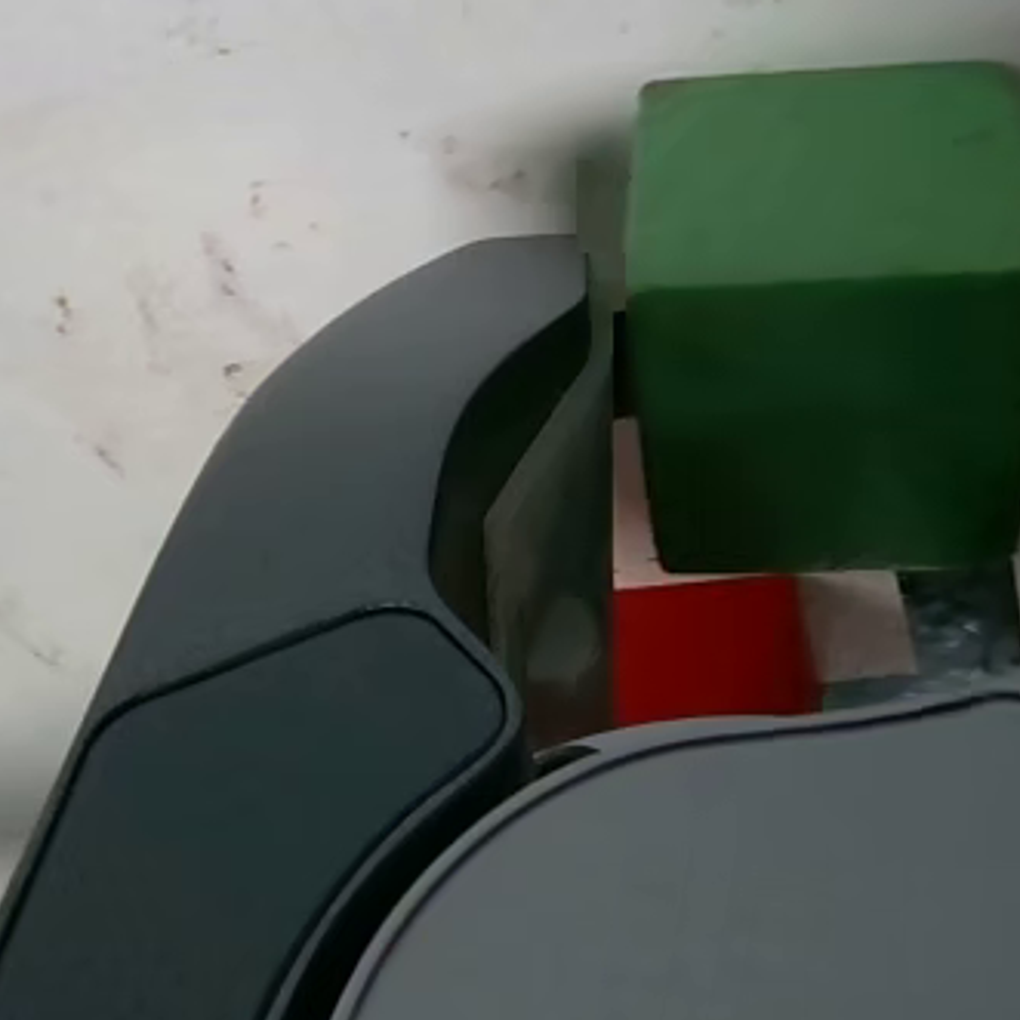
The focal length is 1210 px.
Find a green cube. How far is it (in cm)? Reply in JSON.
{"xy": [845, 244], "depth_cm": 10.3}
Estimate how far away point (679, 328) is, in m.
0.104
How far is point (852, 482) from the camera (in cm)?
11.2
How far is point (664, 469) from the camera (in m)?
0.113
